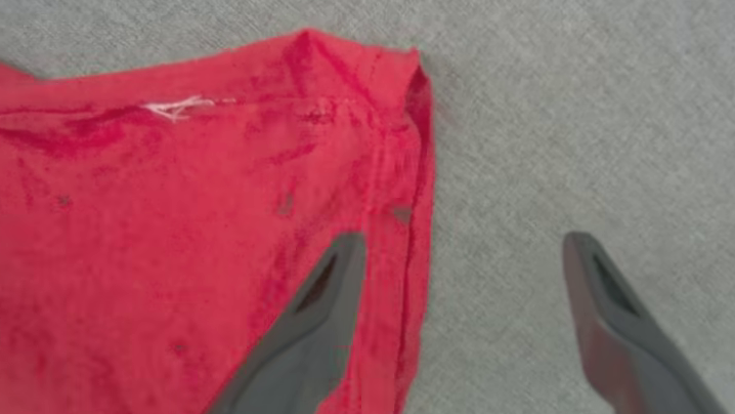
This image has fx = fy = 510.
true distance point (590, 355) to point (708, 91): 15.1 centimeters
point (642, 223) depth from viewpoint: 17.9 centimeters
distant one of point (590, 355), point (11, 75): point (11, 75)
